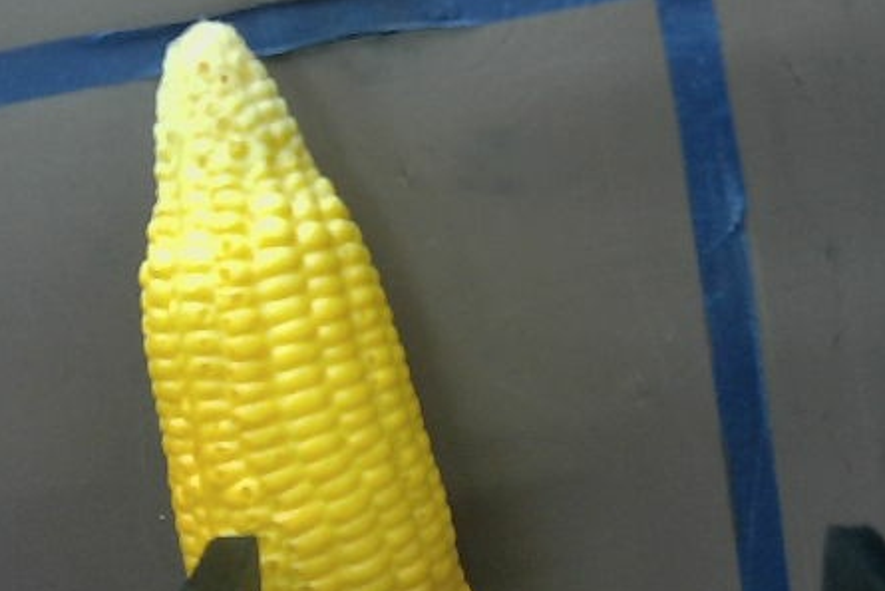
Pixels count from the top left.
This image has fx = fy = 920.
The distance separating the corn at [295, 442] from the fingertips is 4.6 centimeters.
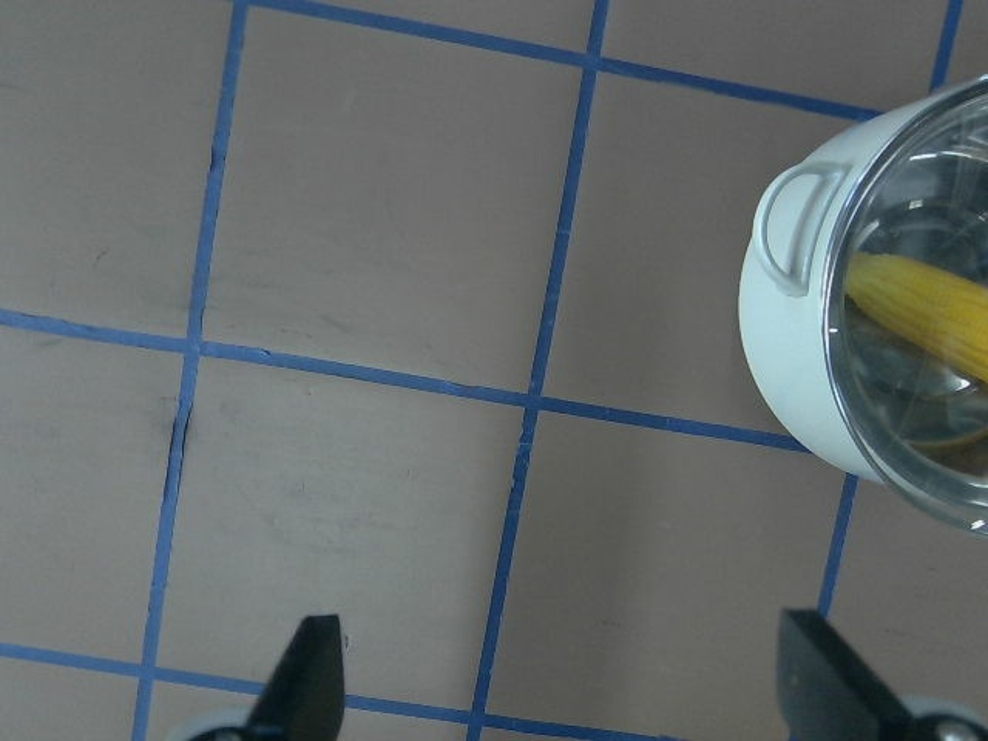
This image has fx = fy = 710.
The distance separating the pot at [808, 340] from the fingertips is 29.6 centimeters.
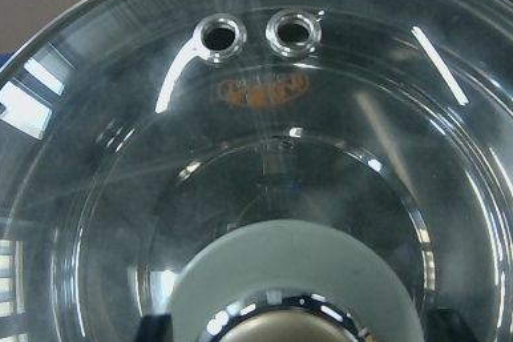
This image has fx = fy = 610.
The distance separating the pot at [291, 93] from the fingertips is 8.0 centimeters.
